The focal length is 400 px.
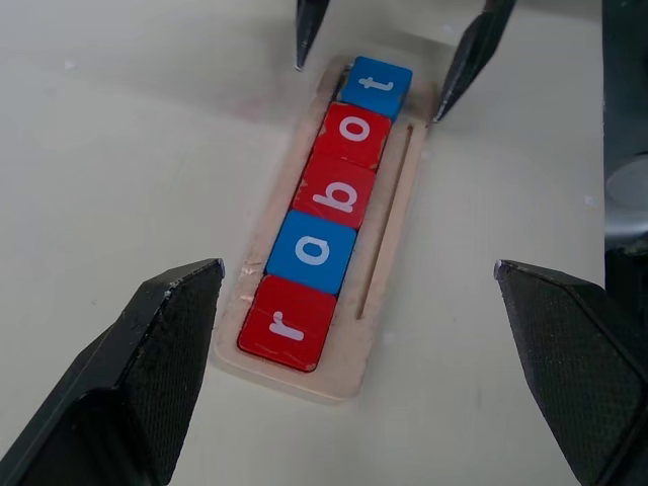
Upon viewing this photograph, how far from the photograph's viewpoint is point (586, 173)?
20.3 cm

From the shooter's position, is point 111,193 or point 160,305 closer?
point 160,305

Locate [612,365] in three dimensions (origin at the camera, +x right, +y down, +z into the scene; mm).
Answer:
(45, 19, 62)

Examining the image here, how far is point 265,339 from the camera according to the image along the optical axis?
15.0cm

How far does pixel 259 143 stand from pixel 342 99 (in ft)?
0.15

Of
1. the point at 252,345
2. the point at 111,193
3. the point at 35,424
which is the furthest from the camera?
the point at 111,193

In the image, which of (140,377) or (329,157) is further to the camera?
(329,157)

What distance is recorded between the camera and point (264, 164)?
191mm

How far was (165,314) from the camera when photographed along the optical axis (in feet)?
0.23

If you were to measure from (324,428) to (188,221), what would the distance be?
0.10m

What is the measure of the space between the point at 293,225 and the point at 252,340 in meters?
0.05

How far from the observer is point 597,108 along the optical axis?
0.725 ft

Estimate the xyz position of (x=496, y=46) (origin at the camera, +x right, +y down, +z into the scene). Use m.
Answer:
(0.079, -0.091, 0.182)

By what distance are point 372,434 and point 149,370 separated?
0.355 ft

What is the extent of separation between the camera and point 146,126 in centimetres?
19.3

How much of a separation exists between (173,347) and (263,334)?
0.08m

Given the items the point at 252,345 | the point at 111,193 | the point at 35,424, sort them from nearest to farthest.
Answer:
the point at 35,424 → the point at 252,345 → the point at 111,193

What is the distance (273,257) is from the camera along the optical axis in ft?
0.53

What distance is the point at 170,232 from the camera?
0.17 m

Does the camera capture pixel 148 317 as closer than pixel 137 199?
Yes

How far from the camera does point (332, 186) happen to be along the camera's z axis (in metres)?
0.18

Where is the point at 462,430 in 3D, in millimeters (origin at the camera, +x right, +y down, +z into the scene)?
(52, 71, 151)

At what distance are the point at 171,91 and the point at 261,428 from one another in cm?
16.5
